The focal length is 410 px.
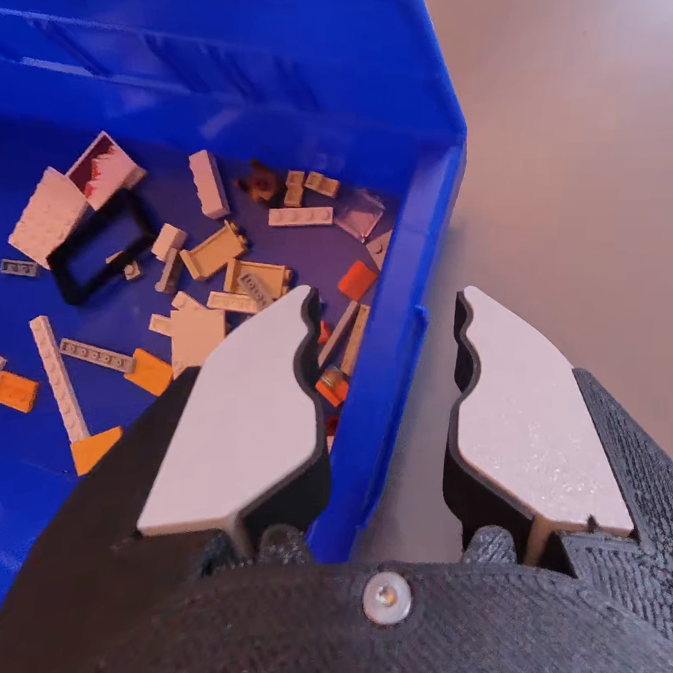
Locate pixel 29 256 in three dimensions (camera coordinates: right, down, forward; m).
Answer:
(-0.163, -0.045, 0.245)

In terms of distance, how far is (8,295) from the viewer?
0.828 feet

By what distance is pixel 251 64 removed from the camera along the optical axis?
133 millimetres

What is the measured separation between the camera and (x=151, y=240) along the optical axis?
218 mm

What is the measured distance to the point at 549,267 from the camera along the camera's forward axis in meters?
0.17

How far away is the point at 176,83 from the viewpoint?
16.1 cm

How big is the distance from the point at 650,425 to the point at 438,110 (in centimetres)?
14.7

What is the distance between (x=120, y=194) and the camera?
0.22 metres

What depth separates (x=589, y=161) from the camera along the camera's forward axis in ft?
0.53

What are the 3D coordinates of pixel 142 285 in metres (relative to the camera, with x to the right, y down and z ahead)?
(-0.097, -0.027, 0.226)

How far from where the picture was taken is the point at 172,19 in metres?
0.13

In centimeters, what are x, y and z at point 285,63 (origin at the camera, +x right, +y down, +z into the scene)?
(-1.4, -8.5, 12.7)

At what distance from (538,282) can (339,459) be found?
112 millimetres

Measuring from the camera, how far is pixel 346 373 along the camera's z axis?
0.614ft

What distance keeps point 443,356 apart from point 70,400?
19.2 centimetres

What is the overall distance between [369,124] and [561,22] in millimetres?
114
